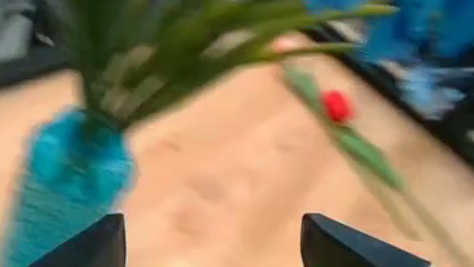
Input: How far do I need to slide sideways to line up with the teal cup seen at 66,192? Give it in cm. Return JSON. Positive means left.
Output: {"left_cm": 6.0}
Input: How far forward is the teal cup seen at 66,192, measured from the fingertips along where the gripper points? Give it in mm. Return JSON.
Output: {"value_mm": 89}
